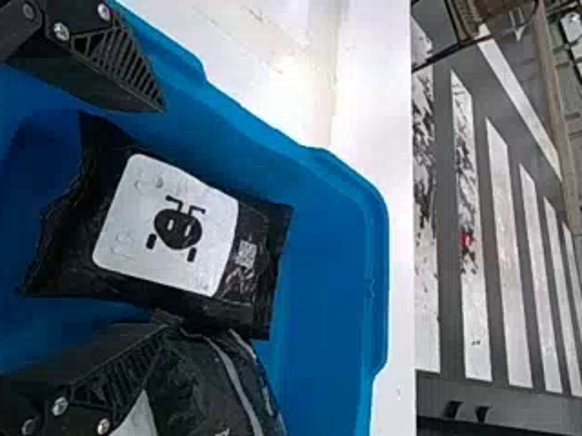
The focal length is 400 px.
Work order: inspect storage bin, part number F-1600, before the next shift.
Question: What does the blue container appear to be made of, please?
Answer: It looks like plastic.

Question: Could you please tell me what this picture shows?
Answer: It shows black packages in a blue bin, with dark gripper fingers at the left edge of the view.

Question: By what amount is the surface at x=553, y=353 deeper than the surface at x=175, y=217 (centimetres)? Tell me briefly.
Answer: About 334.2 centimeters.

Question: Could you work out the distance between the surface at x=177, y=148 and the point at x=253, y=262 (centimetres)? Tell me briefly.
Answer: Straight line: 7.8 centimeters.

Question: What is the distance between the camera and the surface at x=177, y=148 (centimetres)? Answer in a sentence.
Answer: The depth is 22.6 centimeters.

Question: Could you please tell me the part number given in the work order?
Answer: The part number is F-1600.

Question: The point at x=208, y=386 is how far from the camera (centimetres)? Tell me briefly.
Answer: 19.1 centimeters, roughly.

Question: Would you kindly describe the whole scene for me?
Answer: A blue bin holds black packages, one of which has a white rounded panel with a black cartoon-like figure on it. Dark gripper fingers reach in from the left, and the bin rests on a white surface. To the right is a grey area with a row of pale stripes.

